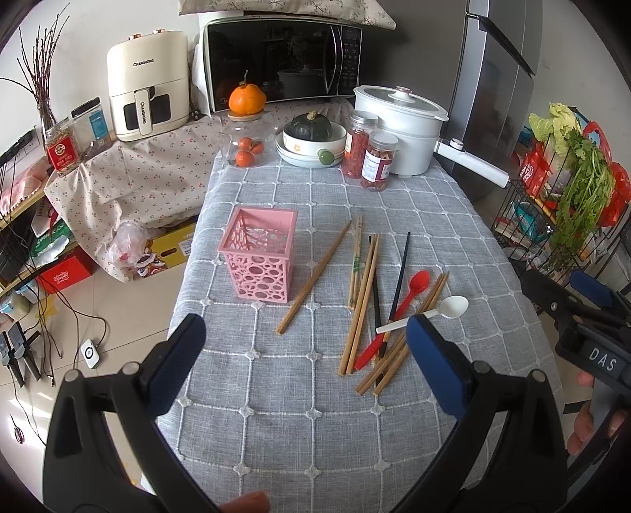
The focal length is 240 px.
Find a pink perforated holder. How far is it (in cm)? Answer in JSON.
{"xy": [260, 253], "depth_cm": 24.1}
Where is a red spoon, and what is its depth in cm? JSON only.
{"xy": [398, 311], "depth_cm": 29.7}
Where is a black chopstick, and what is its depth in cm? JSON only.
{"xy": [400, 276], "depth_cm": 33.4}
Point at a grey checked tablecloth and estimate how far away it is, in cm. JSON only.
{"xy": [299, 399], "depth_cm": 22.7}
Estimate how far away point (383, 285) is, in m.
0.33
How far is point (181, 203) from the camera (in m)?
0.62
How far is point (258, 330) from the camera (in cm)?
28.4
